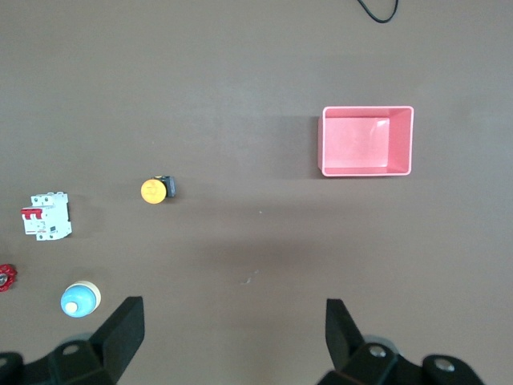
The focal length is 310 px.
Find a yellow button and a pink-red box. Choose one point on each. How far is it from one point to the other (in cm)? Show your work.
Yellow button: pixel (154, 192), depth ≈ 48.7 cm
Pink-red box: pixel (364, 140), depth ≈ 55.9 cm
Difference in the image plane ≈ 36.7 cm
Depth difference = 55.9 − 48.7 = 7.2 cm
Distance = √(difference in the image plane² + depth difference²) = √(36.7² + 7.2²) = 37.4 cm
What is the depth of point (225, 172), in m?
0.563
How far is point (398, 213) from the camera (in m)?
0.578
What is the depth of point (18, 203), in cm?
56.4
